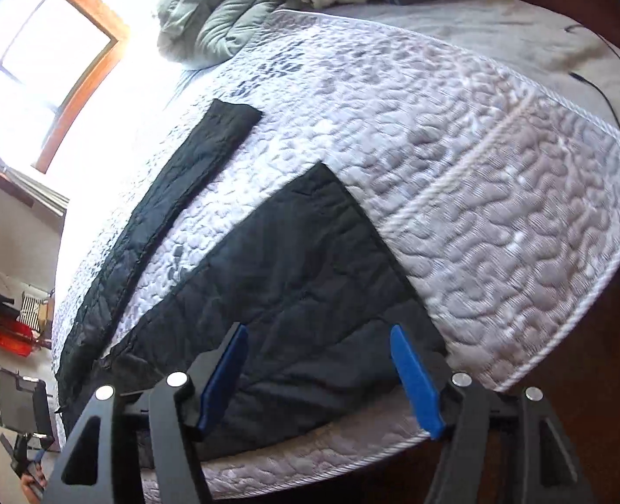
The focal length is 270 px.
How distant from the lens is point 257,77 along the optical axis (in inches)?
17.28

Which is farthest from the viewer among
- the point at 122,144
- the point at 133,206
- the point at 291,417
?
the point at 122,144

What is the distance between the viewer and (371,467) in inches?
6.29

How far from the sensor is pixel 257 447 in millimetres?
192

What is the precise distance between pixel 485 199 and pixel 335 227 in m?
0.129

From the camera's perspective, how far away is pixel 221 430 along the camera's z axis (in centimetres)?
20.9

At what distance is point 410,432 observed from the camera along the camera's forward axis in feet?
0.514

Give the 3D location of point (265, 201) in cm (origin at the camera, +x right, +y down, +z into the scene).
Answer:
(-4.6, -5.2, 27.1)

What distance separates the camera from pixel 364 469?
6.35 inches

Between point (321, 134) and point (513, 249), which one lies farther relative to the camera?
point (321, 134)

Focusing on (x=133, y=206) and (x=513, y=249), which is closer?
(x=513, y=249)

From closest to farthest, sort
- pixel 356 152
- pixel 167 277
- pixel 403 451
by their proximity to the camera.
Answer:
pixel 403 451 → pixel 356 152 → pixel 167 277

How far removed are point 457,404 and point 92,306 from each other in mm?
615

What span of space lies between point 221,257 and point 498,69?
39.4cm

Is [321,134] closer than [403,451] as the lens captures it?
No

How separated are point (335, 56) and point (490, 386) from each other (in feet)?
1.529

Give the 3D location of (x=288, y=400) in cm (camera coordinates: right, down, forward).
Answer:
(-1.8, 12.0, 19.3)

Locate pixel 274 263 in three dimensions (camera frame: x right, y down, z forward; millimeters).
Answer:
(-32, 11, 238)

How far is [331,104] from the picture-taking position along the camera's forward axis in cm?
29.2

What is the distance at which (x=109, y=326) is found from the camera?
0.365 metres

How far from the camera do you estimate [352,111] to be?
10.69 inches

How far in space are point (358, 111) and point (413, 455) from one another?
1.110 ft

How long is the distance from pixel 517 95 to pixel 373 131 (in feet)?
0.577
